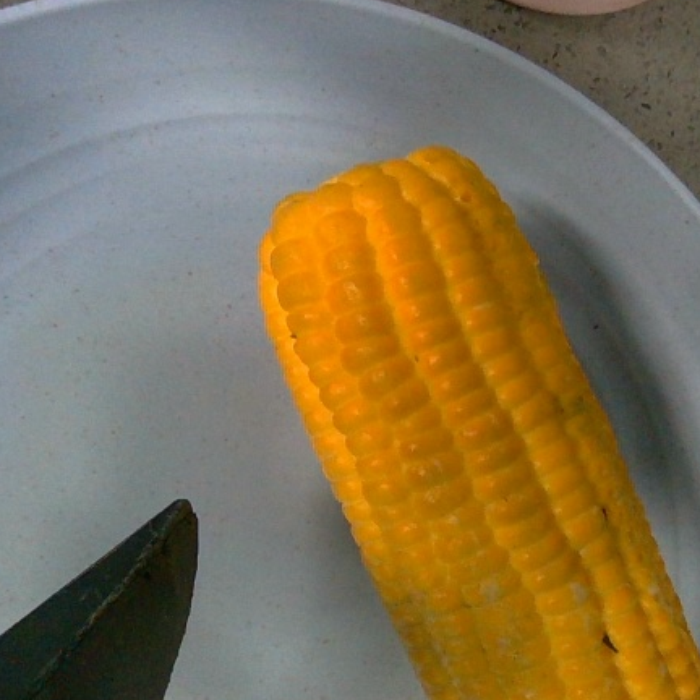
Measured from the fingertips, the corn is 1.4 cm away.
